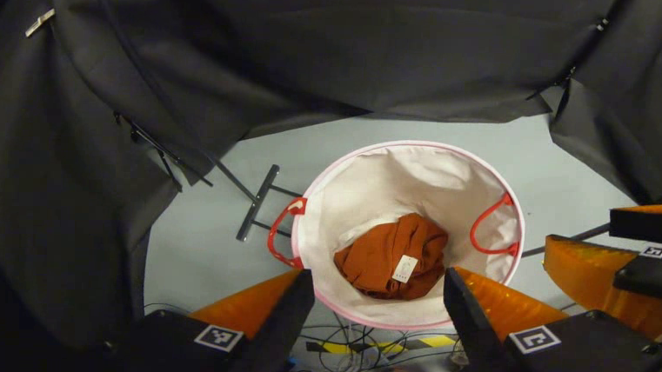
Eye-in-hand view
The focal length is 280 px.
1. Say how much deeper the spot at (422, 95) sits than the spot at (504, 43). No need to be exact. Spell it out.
Nine inches
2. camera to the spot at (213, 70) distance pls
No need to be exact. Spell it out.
Twenty-six inches
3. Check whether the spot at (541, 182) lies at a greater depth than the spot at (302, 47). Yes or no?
Yes
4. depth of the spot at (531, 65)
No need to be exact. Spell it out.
Twenty-four inches
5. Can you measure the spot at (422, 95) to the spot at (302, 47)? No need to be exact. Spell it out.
Sixteen inches
